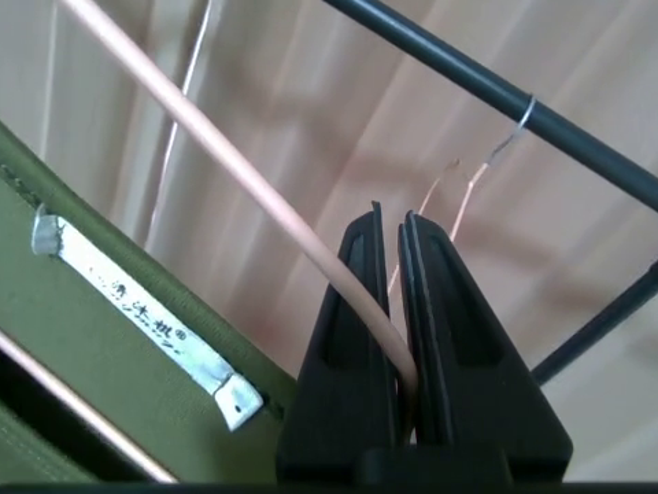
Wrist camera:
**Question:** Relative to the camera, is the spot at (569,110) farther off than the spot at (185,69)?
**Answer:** No

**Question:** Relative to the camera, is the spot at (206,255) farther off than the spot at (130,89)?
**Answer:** Yes

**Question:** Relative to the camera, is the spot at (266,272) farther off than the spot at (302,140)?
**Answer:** Yes

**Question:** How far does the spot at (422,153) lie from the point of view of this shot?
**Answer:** From the lens, the spot at (422,153) is about 62.8cm away.

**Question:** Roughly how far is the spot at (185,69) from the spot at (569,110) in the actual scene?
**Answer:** distance from the spot at (185,69) to the spot at (569,110) is roughly 52.4cm

